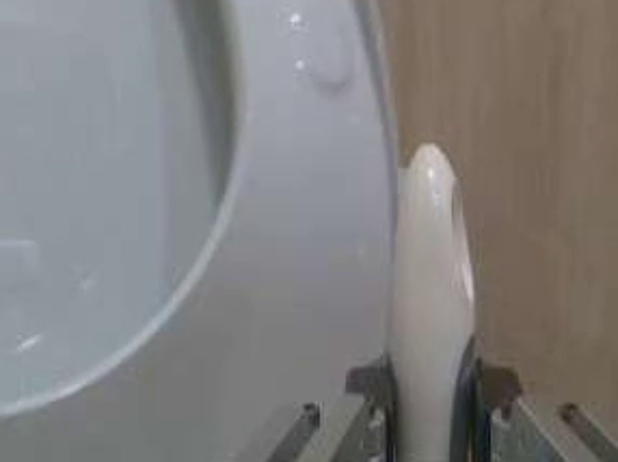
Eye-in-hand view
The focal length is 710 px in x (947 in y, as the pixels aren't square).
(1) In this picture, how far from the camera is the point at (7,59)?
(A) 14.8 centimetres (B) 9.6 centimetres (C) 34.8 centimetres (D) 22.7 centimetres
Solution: (C)
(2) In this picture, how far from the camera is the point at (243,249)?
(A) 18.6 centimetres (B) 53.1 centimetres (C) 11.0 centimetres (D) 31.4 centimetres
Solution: (D)
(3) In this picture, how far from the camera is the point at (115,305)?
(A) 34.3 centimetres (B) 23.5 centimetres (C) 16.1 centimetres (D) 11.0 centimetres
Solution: (A)
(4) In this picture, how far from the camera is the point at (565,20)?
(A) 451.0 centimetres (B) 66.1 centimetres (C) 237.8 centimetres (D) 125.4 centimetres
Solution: (B)
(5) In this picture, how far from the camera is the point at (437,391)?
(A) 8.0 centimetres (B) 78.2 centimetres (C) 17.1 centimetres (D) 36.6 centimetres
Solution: (C)
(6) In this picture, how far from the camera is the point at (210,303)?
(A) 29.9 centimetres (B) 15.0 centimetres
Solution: (A)
